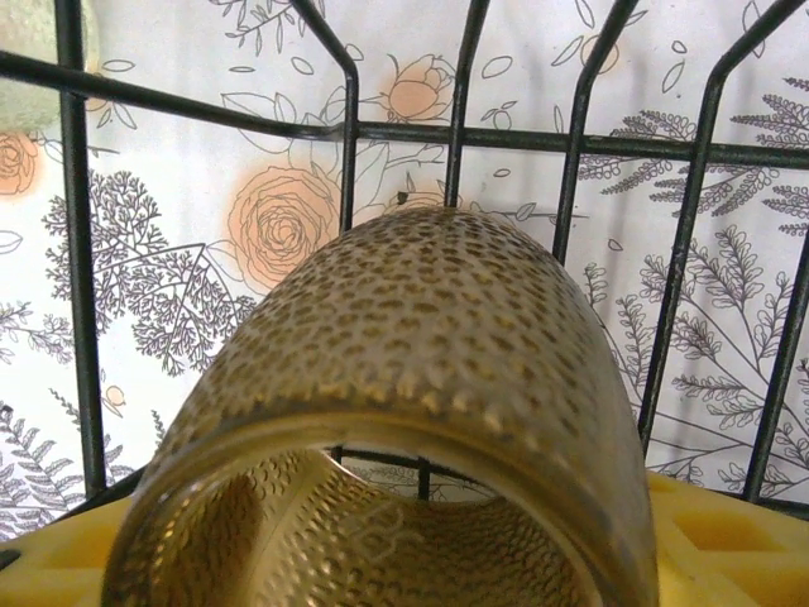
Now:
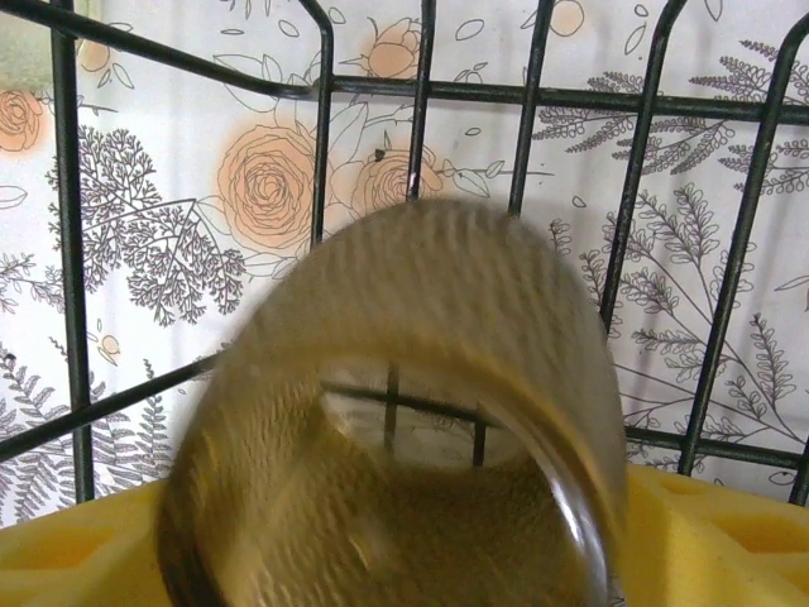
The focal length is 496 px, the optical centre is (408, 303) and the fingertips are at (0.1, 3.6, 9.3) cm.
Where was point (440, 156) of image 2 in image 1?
[467, 198]
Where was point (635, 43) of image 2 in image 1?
[673, 81]
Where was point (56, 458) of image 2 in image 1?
[57, 513]
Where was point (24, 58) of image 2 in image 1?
[20, 103]
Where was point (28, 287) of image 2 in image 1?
[25, 336]
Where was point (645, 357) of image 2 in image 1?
[686, 404]
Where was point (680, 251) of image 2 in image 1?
[722, 294]
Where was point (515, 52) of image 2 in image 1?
[546, 90]
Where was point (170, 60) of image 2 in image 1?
[179, 109]
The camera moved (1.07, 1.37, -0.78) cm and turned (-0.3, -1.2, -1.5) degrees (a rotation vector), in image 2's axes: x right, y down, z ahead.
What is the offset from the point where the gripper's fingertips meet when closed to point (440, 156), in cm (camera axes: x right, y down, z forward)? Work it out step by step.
In image 1: (467, 198)
Lens distortion: small
Corrected for the turn = (467, 198) rotated by (0.3, 1.2, 1.5) degrees = (480, 197)
Parallax in y = 197 − 156 = 41 px
Pixels from centre = 197 − 303 = -106 px
Depth = (focal length × move down − pixels from centre × move ahead) / parallax = (496 × 1.37 − (-106) × (-0.78)) / 41 = (679.52 − 82.68) / 41 = 596.84 / 41 = 14.6 cm
Right of the camera = (x − centre x) × depth / focal length = (440 − 408) × 14.6 / 496 = 0.9 cm
Down from the camera = (y − centre y) × depth / focal length = (156 − 303) × 14.6 / 496 = -4.3 cm
Offset = (right, down, depth) − fingertips = (0.9, -4.3, 14.6) − (0.1, 3.6, 9.3) = (0.8, -7.9, 5.3) cm
If I closed now, would that point be between the fingertips? no
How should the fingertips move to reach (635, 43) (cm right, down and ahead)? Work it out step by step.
In image 1: (673, 81)
Lens distortion: small
Corrected for the turn = (673, 81) rotated by (0.3, 1.2, 1.5) degrees = (693, 83)
Parallax in x = 693 − 635 = 58 px
Pixels from centre = 693 − 408 = 285 px
Depth = (focal length × move right − pixels from centre × move ahead) / parallax = (496 × 1.07 − 285 × (-0.78)) / 58 = (530.72 − (-222.3)) / 58 = 753.02 / 58 = 13.0 cm
Right of the camera = (x − centre x) × depth / focal length = (635 − 408) × 13.0 / 496 = 5.9 cm
Down from the camera = (y − centre y) × depth / focal length = (43 − 303) × 13.0 / 496 = -6.8 cm
Offset = (right, down, depth) − fingertips = (5.9, -6.8, 13.0) − (0.1, 3.6, 9.3) = (5.8, -10.4, 3.7) cm
If I closed now, would that point be between the fingertips? no
